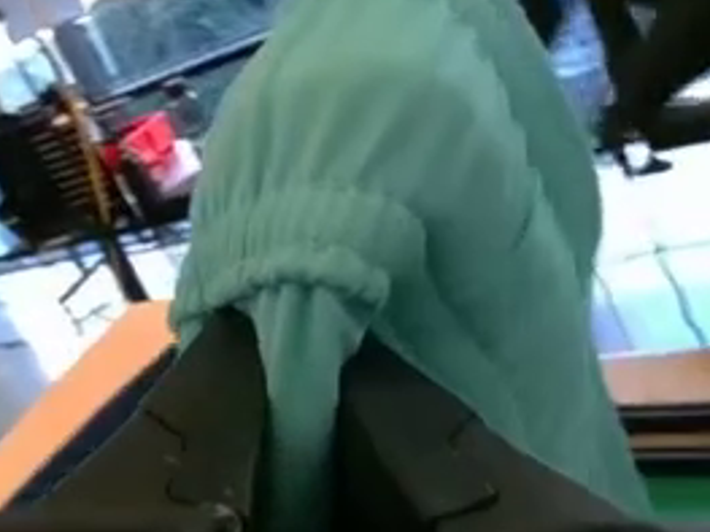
Of the spot at pixel [692, 39] and the spot at pixel [568, 152], the more distant from the viewpoint is the spot at pixel [692, 39].
Depth-wise, of the spot at pixel [163, 222] and the spot at pixel [670, 441], the nearer is the spot at pixel [670, 441].
The camera sees the spot at pixel [441, 31] at a depth of 4.5 in.
